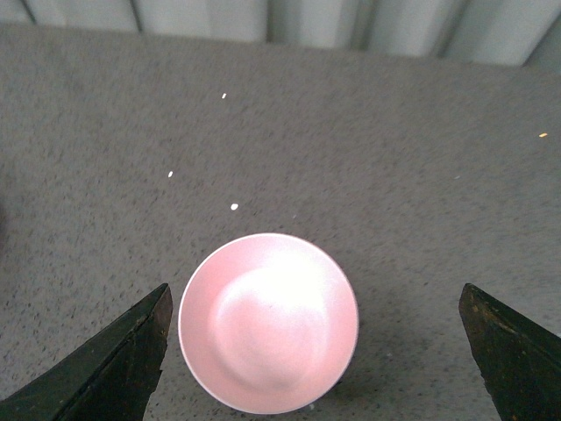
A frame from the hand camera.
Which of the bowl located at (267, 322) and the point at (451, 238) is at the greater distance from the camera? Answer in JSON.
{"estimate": "point at (451, 238)"}
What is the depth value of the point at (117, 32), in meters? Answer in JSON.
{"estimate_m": 0.474}
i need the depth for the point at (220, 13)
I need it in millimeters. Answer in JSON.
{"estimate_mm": 430}
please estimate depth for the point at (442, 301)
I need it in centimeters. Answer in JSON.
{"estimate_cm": 28.6}
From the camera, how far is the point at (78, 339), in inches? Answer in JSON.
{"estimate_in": 10.3}
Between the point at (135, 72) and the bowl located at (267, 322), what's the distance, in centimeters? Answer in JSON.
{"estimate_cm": 35.1}
